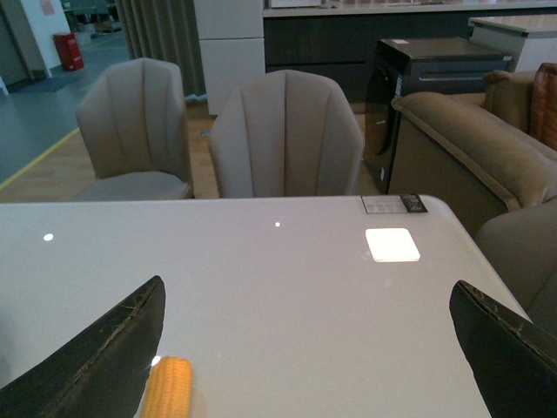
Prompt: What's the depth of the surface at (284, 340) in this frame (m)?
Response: Estimated at 0.492 m.

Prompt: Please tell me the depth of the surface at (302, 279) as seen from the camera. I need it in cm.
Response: Approximately 59.9 cm.

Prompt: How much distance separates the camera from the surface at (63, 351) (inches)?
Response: Depth: 2.7 in.

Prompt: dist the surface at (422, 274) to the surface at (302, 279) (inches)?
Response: Close to 8.4 in.

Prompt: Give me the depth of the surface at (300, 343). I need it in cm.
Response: Close to 48.8 cm.

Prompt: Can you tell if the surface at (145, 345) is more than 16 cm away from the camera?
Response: no

